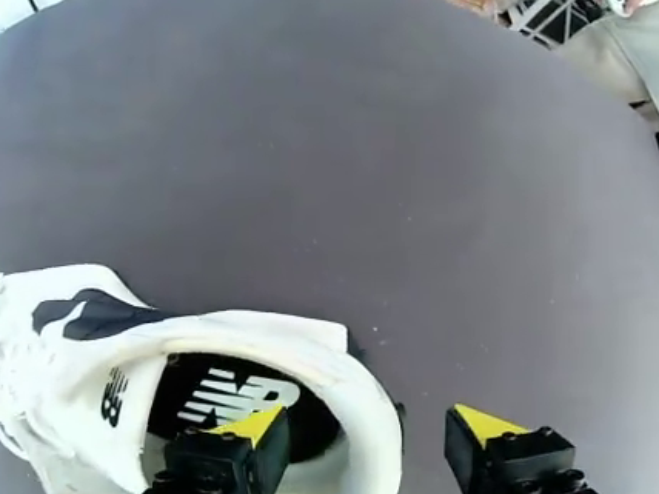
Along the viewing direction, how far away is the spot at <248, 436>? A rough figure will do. 80 mm
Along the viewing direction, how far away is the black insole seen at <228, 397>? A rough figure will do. 134 mm
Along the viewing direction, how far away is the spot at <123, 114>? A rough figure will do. 197 mm
